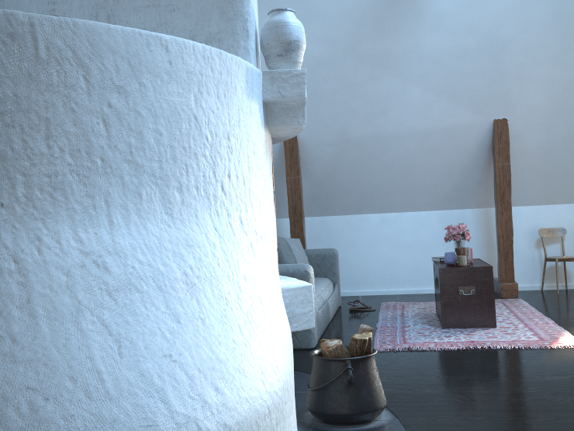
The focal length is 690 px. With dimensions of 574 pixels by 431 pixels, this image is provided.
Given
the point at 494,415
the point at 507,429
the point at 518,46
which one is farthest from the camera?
the point at 518,46

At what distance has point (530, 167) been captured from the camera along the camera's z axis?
7495 millimetres

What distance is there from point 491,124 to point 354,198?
1.74m

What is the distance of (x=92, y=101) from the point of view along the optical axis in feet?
6.70

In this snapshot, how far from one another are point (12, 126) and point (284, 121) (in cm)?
136

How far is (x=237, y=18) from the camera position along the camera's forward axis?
289cm

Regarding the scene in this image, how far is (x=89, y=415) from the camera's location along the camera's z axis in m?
1.66

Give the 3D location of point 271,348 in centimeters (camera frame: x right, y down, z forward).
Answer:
(-5, 45, 237)

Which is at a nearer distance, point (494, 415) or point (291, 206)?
point (494, 415)

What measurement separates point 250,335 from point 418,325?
12.4 ft

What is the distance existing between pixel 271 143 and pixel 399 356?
2.08 metres

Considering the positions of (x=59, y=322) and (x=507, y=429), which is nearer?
(x=59, y=322)

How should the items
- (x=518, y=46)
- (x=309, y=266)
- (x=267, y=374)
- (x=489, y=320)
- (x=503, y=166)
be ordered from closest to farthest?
(x=267, y=374), (x=309, y=266), (x=489, y=320), (x=518, y=46), (x=503, y=166)

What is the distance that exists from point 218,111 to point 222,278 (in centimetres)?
61

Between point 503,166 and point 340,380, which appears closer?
point 340,380

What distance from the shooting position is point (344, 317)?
6.52 meters

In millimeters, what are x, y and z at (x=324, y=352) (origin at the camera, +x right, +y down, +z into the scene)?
(178, 648, 3287)

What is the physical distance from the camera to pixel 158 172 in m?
2.20

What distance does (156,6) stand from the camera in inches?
115

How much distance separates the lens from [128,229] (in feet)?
6.79

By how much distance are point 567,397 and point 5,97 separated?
2960 millimetres

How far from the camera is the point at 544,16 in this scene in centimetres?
636

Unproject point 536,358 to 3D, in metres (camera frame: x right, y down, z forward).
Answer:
(1.57, 0.90, 4.39)
